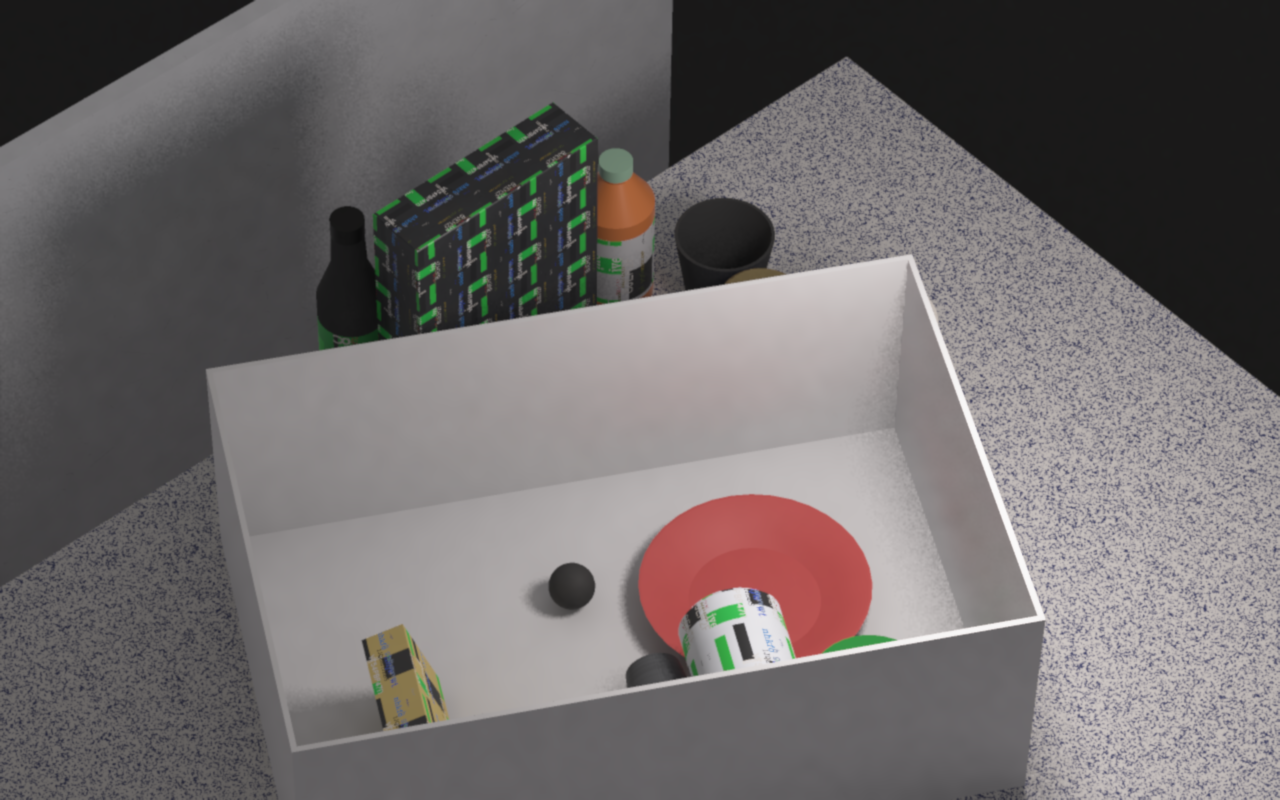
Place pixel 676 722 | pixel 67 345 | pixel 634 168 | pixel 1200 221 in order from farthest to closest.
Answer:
1. pixel 1200 221
2. pixel 634 168
3. pixel 67 345
4. pixel 676 722

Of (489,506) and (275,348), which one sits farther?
(275,348)

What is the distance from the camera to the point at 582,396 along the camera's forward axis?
3.908 metres

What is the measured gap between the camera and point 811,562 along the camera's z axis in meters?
3.926

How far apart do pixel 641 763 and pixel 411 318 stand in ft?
1.562

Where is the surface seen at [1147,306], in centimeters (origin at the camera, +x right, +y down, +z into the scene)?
(45.5, -8.4, 413.6)

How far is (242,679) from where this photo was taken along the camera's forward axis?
3849 millimetres

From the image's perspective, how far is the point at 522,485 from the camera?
3.978m

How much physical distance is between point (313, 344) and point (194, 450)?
156 millimetres

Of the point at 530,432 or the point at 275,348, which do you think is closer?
the point at 530,432

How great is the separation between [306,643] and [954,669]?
576 mm

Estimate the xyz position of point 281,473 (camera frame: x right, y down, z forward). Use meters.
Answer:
(-0.303, 0.062, 3.894)

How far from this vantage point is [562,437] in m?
3.942

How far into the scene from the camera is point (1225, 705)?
3843 mm

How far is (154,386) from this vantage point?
4351mm

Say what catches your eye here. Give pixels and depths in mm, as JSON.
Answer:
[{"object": "cup", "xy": [722, 241], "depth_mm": 4127}, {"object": "bottle", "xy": [624, 230], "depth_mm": 4038}]

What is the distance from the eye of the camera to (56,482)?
4.335 metres

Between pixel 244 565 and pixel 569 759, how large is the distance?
316 millimetres
